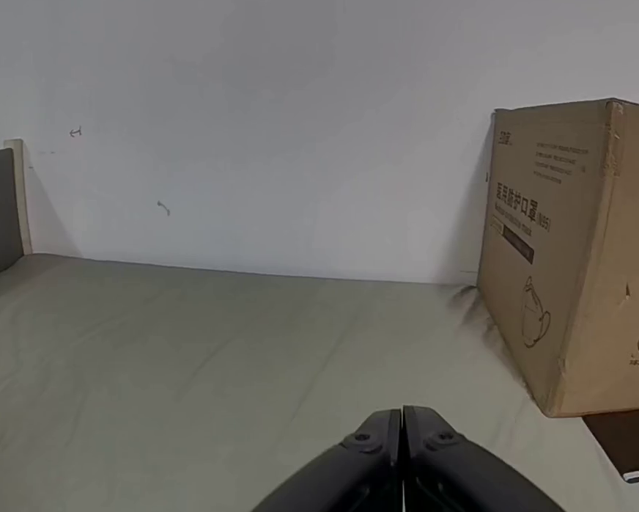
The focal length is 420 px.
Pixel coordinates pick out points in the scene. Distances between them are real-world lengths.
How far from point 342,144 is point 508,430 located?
2.636 ft

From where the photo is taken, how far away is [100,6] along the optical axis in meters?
1.05

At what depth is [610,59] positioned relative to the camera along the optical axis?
87.6 cm

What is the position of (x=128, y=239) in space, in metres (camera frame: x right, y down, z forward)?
(-0.609, -0.044, 1.253)

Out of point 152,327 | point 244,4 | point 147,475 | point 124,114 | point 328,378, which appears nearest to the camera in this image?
point 147,475

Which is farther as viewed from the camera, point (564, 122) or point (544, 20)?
point (544, 20)

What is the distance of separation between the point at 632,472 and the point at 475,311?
577 mm

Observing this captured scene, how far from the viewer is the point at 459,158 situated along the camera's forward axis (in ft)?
3.42

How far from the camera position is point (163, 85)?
3.595 feet

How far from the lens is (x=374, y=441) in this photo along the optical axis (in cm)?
8.8

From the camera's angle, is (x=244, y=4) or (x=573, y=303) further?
(x=244, y=4)

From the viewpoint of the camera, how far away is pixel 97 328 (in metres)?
0.83

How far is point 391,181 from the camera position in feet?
3.57

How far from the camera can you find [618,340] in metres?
0.51

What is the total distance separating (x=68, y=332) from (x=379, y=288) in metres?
0.77

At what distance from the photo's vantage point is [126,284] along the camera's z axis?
3.505ft

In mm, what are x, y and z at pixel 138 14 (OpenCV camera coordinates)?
(-569, -684, 1041)

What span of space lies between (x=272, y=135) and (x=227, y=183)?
18.7 cm

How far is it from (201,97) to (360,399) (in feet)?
2.92

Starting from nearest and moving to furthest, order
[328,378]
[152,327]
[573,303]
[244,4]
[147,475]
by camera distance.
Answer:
1. [147,475]
2. [573,303]
3. [328,378]
4. [152,327]
5. [244,4]

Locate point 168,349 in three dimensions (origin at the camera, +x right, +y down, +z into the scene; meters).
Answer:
(-0.297, 0.180, 0.778)

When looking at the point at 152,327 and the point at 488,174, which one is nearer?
the point at 152,327

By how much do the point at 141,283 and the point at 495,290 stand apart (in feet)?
3.02
